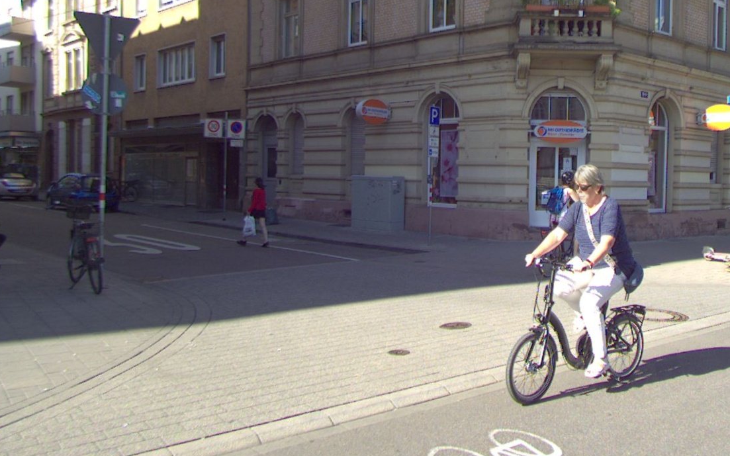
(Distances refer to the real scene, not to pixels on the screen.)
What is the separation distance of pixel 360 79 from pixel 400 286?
1139 cm

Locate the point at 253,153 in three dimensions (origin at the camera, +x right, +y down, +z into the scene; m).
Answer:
(-3.95, -2.61, 24.32)

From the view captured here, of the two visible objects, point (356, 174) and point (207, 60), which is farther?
point (207, 60)

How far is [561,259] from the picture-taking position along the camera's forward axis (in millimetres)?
4633

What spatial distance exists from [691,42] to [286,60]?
42.3ft

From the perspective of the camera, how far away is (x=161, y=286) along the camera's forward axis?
9971mm

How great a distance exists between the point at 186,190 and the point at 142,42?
7.58 meters

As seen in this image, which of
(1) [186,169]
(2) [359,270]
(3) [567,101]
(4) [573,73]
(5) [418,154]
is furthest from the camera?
(1) [186,169]

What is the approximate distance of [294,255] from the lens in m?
13.5

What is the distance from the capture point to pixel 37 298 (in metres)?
8.66

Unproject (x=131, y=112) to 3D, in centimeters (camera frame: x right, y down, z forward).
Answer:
(-1067, -516, 3170)

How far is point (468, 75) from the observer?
16.6 metres

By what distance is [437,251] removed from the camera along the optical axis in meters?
14.1

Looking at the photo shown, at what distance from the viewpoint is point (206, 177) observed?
26.9 m

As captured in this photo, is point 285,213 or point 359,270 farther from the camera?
point 285,213

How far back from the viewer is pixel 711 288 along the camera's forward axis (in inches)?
368

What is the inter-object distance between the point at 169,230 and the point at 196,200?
8.75 metres

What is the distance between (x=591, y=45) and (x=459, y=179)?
4.66 meters

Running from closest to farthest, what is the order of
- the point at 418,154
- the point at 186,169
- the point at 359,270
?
the point at 359,270 → the point at 418,154 → the point at 186,169

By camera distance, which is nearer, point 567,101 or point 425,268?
point 425,268

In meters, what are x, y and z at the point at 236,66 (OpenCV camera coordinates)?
(-4.73, -5.81, 24.92)

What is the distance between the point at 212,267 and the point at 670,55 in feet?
41.6

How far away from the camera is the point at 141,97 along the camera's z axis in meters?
30.8
